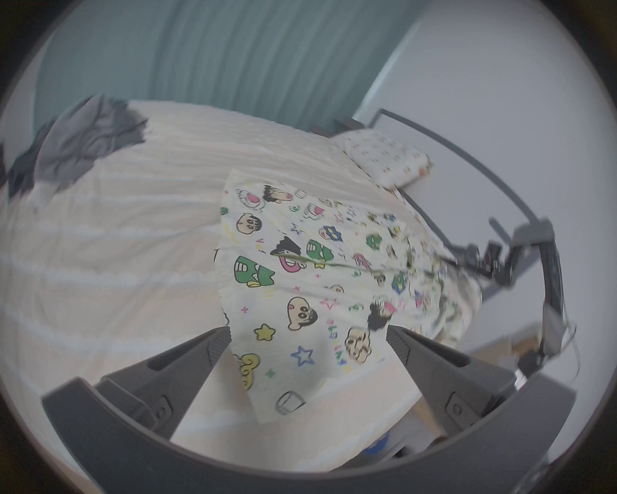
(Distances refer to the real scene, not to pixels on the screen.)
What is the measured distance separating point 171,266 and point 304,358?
19.0 centimetres

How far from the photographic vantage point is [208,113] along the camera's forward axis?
0.622 m

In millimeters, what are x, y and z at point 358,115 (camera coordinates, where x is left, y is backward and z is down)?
(-492, -1296, -1251)

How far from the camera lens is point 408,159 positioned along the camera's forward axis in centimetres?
78.9

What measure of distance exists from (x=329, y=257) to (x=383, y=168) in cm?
79.2

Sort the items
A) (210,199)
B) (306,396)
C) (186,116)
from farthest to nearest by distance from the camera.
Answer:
1. (186,116)
2. (210,199)
3. (306,396)

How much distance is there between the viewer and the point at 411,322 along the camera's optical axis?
244 mm

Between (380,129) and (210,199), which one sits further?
(380,129)

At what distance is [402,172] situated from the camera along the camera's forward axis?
2.597 ft

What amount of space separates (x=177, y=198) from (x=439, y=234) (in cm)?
108.9

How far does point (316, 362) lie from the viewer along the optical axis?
0.161 m

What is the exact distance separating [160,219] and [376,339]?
1.190 ft

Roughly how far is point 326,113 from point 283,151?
1.227 m

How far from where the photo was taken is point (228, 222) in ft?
0.773

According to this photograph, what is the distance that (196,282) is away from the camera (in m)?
0.173

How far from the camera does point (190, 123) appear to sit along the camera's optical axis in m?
0.467

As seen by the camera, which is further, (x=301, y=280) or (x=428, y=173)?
(x=428, y=173)

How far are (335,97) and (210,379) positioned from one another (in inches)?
74.13

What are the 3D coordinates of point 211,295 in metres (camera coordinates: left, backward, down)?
(0.110, -0.172, 0.056)

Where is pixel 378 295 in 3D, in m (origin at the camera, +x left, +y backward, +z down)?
(-0.128, -0.279, 0.087)

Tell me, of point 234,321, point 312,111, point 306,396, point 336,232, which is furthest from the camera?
point 312,111

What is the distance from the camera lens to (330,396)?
0.139m

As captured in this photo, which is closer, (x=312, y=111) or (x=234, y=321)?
(x=234, y=321)
